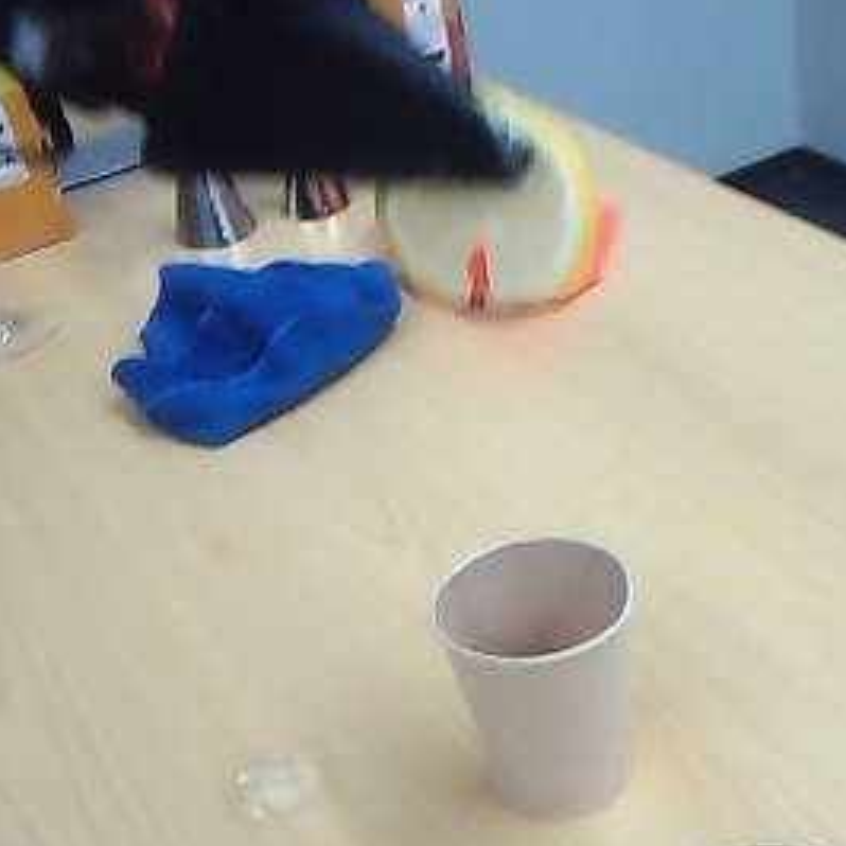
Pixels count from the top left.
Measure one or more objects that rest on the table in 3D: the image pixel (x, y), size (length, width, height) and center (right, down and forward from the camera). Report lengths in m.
1. white cup: [532, 631], [0.072, 0.069, 0.093], [0.049, 0.103, 0.554] m

